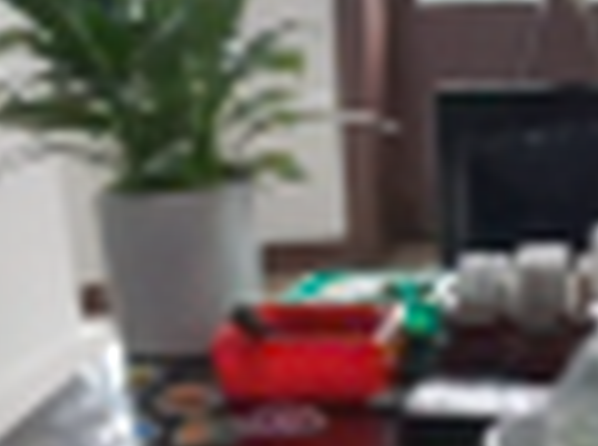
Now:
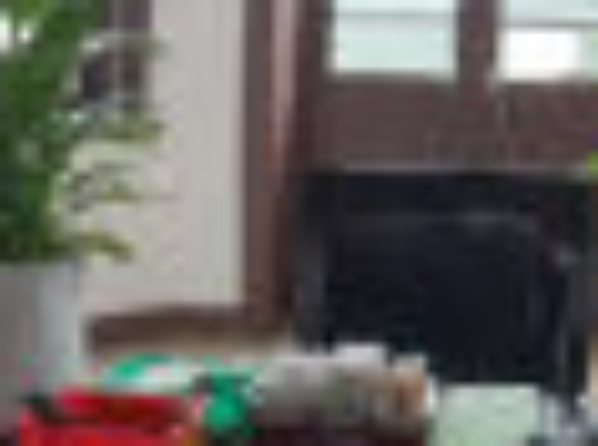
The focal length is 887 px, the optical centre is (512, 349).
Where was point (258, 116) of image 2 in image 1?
[351, 48]
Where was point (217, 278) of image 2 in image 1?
[324, 209]
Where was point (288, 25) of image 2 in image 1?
out of view
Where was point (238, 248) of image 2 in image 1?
[341, 179]
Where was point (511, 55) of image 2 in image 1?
out of view
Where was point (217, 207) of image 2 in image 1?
[319, 143]
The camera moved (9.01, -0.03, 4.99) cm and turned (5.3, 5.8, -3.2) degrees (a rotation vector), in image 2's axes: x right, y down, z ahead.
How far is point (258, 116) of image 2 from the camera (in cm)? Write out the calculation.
In image 1: (351, 48)
Lens distortion: too large to triangulate
Estimated depth ≈ 334.5 cm
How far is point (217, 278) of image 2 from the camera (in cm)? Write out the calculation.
In image 1: (324, 209)
Lens distortion: too large to triangulate
Estimated depth ≈ 353.0 cm
